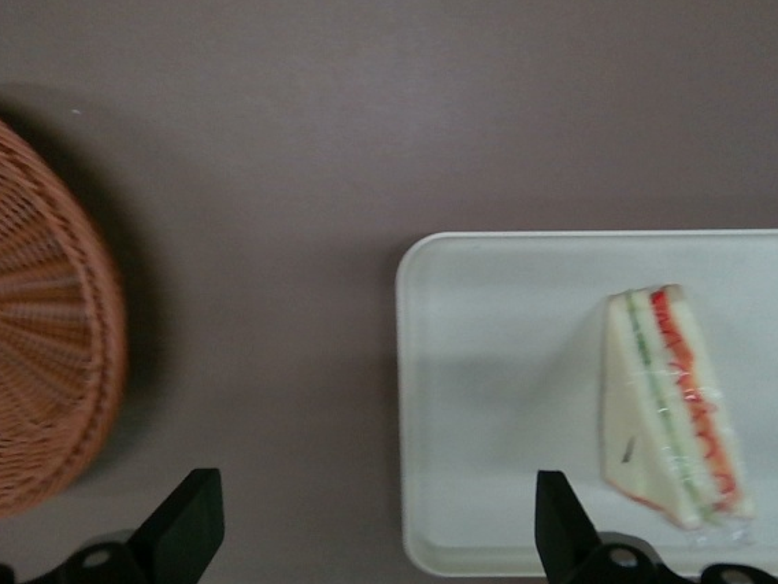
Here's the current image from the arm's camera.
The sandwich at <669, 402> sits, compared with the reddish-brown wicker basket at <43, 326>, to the right in the photo.
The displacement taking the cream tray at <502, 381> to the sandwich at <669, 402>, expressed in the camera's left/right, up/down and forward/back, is 9cm to the right, 0cm down and 7cm back.
